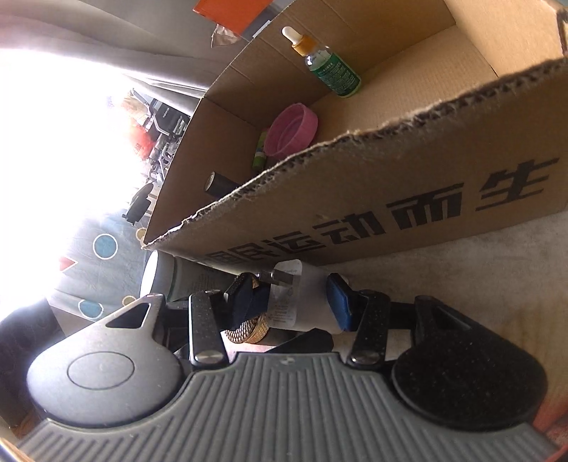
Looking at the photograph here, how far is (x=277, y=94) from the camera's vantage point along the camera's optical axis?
12.51 inches

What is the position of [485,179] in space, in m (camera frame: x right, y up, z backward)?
(0.069, 0.013, -0.074)

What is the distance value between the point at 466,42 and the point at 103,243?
2.516 m

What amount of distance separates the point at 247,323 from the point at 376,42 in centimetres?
29.3

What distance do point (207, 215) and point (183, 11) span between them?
1.622m

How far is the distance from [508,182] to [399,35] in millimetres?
225

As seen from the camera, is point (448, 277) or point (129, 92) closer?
point (448, 277)

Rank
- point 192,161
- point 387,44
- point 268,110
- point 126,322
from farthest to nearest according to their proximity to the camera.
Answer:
point 268,110, point 192,161, point 387,44, point 126,322

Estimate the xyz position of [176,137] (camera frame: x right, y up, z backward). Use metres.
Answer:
(-0.760, 0.542, -1.654)

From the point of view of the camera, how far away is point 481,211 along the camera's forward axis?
0.096 meters

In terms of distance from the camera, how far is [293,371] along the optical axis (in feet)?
0.173

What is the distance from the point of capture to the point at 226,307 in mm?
104

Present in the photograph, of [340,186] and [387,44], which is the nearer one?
[340,186]

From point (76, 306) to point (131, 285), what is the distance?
58.1 cm

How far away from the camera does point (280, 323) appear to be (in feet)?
0.444

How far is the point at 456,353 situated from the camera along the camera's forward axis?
0.051 metres

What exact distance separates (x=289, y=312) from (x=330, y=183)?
0.076m

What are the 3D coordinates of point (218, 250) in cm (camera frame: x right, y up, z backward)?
(-5.2, -2.5, -19.4)

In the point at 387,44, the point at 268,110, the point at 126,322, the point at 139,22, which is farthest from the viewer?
the point at 139,22

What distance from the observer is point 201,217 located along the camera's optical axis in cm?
13.2

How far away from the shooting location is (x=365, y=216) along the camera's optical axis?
0.113 meters

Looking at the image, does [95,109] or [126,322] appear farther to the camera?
[95,109]

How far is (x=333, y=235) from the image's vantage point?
0.140 meters
